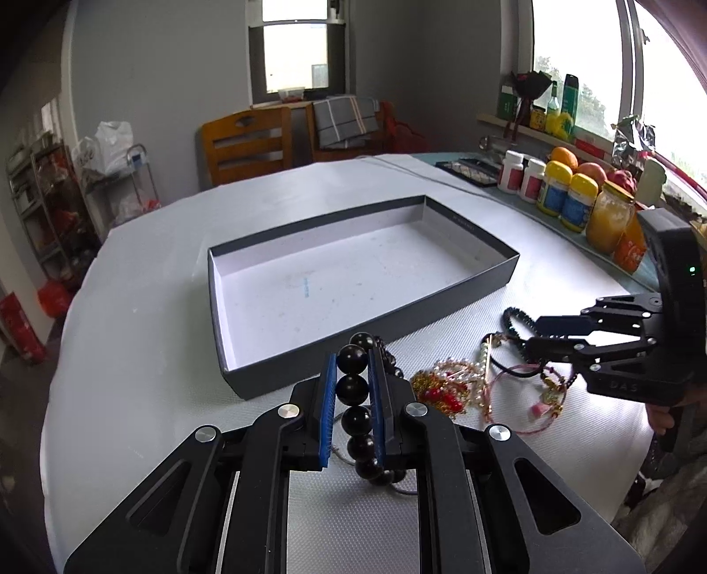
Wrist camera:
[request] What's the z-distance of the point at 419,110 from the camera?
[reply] 47 inches
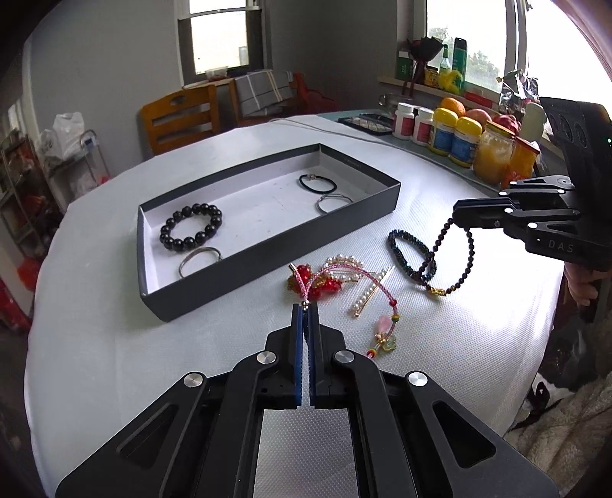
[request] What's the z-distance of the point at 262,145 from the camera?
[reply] 19 inches
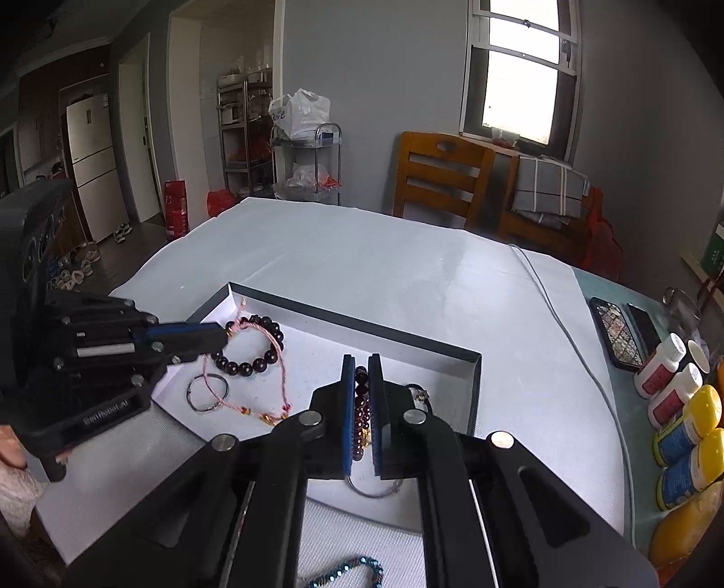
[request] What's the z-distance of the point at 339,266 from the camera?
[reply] 17 inches
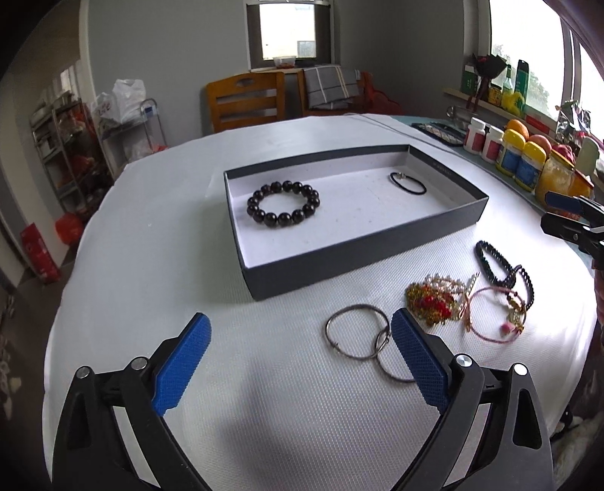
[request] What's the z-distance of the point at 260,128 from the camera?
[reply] 21 inches
